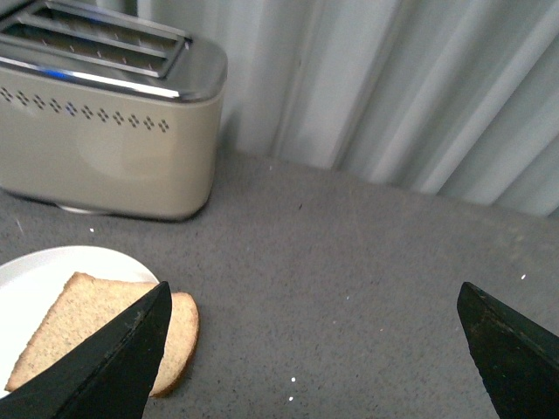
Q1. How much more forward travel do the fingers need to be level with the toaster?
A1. Approximately 23.6 cm

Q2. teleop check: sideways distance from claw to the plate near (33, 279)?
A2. 25.2 cm to the left

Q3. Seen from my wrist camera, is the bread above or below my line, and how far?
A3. 16.3 cm down

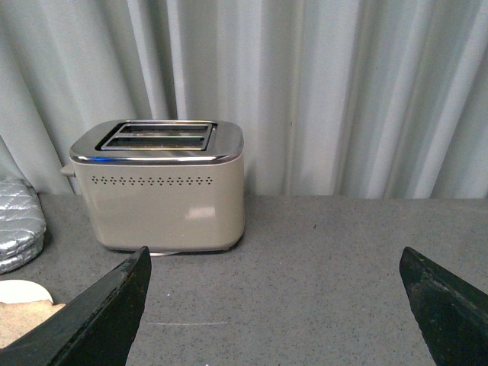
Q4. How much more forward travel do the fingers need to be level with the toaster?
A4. Approximately 29.1 cm

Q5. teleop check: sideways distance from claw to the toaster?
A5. 12.3 cm to the left

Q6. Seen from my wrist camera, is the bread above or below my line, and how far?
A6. 27.0 cm down

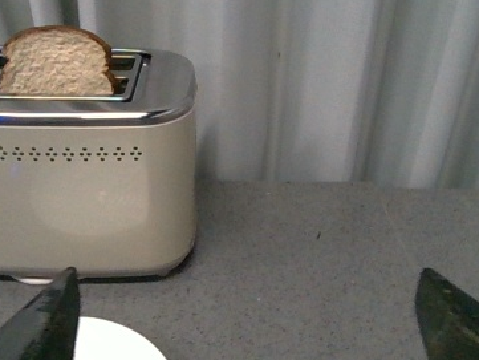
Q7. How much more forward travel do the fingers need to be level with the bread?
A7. Approximately 35.1 cm

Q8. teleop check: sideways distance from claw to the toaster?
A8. 13.8 cm to the left

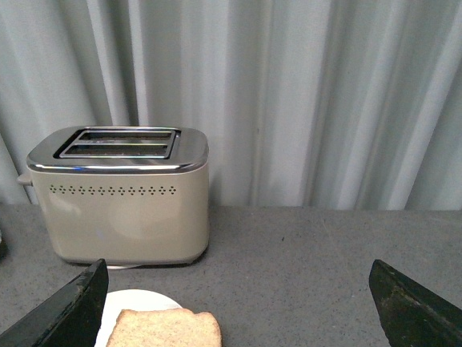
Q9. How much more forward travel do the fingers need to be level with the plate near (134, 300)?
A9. Approximately 23.0 cm

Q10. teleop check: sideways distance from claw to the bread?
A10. 5.4 cm to the left

